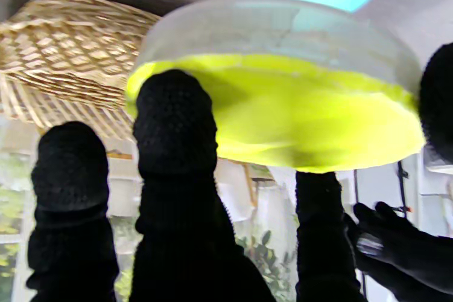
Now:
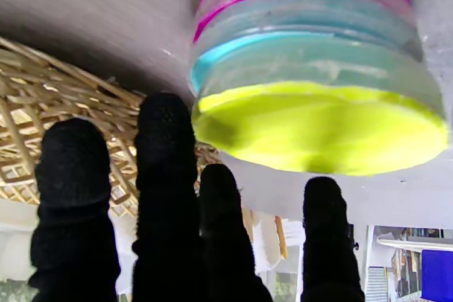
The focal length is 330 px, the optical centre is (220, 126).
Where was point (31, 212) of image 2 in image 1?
[117, 164]
